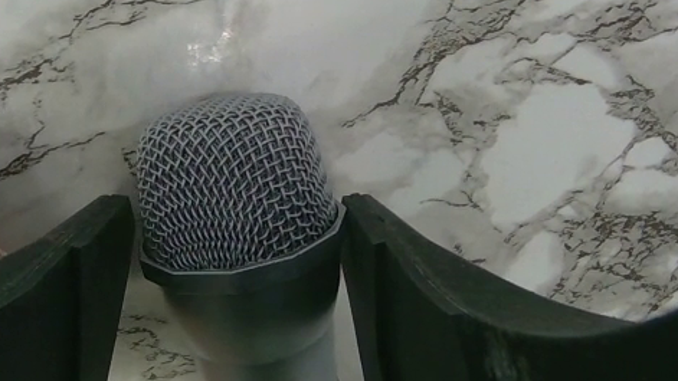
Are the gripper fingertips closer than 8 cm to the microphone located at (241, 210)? yes
